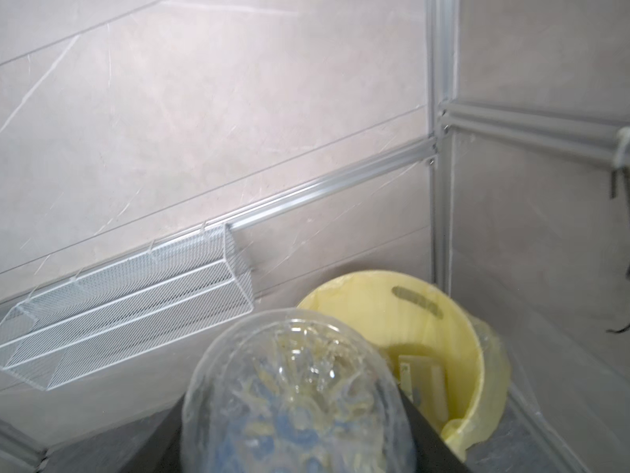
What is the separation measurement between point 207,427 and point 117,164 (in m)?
0.496

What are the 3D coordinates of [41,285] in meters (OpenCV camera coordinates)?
(-0.540, 0.090, 0.477)

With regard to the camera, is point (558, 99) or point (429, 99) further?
point (429, 99)

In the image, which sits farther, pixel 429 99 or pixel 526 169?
pixel 429 99

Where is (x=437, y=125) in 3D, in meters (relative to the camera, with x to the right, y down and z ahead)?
(0.219, -0.189, 0.504)

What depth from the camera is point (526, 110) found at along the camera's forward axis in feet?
1.173

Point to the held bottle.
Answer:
(292,393)

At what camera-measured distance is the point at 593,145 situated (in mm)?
287

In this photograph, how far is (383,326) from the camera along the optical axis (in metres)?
0.518

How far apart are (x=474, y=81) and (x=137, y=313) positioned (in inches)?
25.29

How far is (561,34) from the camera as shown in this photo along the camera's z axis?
0.302m

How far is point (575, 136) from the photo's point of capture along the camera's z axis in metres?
0.300

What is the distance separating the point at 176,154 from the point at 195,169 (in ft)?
0.119

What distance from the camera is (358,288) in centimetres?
48.6

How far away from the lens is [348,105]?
0.470 meters

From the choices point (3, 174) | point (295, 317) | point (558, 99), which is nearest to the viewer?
point (295, 317)

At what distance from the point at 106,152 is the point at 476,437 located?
605mm

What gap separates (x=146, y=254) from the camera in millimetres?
472
